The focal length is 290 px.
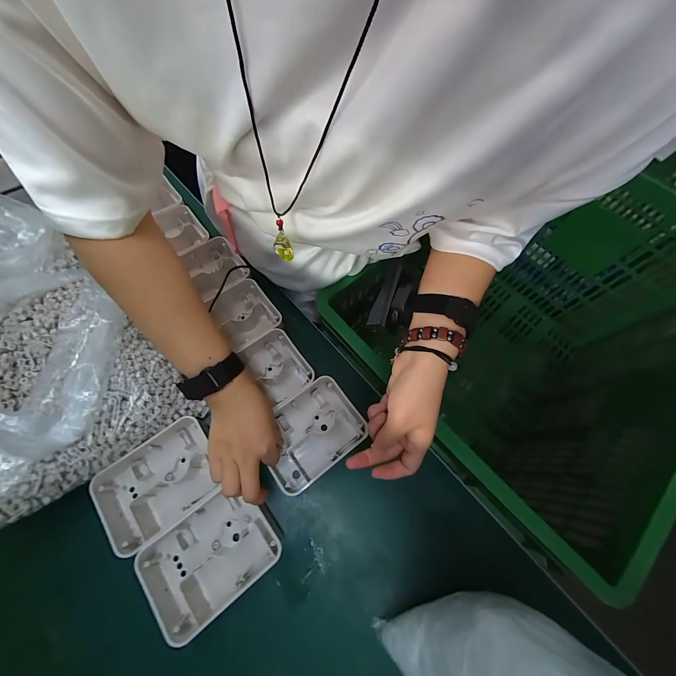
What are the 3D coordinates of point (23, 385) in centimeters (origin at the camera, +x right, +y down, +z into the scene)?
(-39.4, 5.9, 36.5)

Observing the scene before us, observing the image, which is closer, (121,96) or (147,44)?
(147,44)

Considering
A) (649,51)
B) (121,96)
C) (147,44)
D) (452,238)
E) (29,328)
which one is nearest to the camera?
(649,51)

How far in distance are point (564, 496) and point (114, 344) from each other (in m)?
0.668

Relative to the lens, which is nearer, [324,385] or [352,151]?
[352,151]

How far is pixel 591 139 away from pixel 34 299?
60.0 centimetres

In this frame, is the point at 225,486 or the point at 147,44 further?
the point at 225,486

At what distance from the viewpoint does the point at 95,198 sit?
0.711 feet

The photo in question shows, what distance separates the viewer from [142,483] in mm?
363

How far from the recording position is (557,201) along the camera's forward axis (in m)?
0.206

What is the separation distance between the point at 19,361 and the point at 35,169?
0.298 metres

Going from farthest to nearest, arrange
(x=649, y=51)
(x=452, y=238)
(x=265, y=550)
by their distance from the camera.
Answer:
(x=265, y=550), (x=452, y=238), (x=649, y=51)

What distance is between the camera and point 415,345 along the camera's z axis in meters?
0.282

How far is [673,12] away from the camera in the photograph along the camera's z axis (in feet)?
0.354

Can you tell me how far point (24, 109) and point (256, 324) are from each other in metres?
0.314

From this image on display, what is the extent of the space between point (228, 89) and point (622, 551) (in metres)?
0.549

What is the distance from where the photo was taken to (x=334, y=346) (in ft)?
1.573

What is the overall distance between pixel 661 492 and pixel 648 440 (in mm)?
103

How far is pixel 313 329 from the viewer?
502mm

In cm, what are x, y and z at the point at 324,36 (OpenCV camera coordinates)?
(-0.6, -13.7, 13.3)

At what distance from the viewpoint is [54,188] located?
210 mm

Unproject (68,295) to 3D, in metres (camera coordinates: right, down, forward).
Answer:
(-0.359, -0.056, 0.388)

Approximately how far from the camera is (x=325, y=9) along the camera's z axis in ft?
0.411
